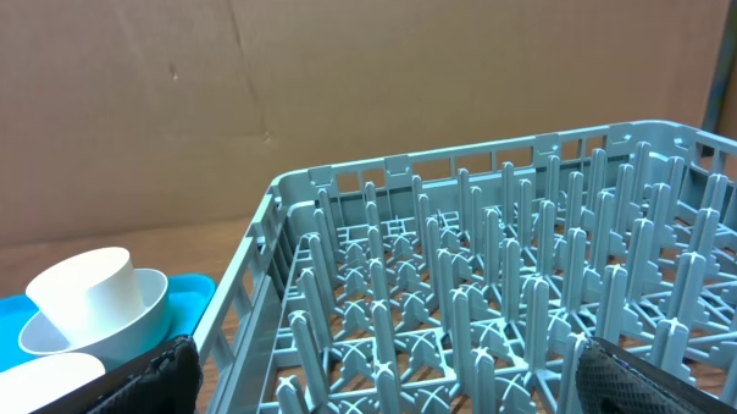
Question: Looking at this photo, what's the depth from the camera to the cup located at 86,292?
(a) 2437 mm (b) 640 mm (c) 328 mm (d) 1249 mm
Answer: c

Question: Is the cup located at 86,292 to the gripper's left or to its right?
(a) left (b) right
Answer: a

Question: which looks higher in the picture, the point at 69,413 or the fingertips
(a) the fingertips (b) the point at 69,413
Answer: a

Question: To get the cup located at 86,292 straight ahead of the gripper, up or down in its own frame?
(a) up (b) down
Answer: b

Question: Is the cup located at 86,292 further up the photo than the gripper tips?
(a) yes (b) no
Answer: a

